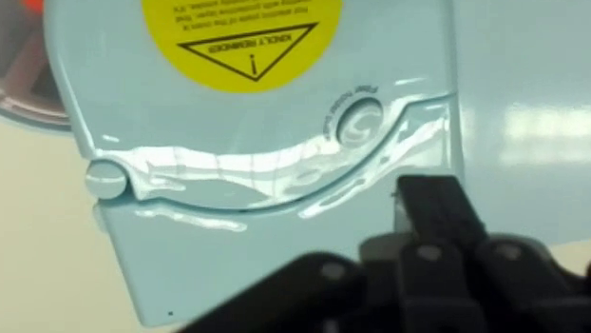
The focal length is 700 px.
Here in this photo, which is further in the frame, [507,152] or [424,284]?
[507,152]

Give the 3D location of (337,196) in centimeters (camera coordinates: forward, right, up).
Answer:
(26.5, 1.6, -1.1)

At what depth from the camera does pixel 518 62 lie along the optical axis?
249mm

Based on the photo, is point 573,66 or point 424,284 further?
point 573,66

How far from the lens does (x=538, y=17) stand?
0.24 meters

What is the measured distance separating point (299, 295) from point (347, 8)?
0.14 metres

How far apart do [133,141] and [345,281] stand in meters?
0.15

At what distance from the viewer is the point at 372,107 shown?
9.73 inches

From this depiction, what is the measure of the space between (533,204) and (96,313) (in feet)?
1.23

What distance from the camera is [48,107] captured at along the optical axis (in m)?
0.26

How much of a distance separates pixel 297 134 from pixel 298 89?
17mm

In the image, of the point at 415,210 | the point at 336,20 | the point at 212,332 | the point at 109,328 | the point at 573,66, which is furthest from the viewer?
the point at 109,328

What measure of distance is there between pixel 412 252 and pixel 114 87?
142 millimetres

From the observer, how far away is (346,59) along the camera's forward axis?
238 mm

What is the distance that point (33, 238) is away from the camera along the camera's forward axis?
504 millimetres

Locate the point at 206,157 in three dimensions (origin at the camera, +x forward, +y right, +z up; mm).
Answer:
(252, -32, 3)

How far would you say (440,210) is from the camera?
0.15m

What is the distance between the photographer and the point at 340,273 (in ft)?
0.39

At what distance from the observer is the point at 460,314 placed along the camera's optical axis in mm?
102

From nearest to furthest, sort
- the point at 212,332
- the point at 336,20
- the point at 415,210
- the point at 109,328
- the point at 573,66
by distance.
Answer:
the point at 212,332, the point at 415,210, the point at 336,20, the point at 573,66, the point at 109,328

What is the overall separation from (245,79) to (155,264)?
8.5cm

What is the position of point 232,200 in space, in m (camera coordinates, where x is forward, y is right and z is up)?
(0.261, -0.024, -0.012)

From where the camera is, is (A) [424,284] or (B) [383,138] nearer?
(A) [424,284]
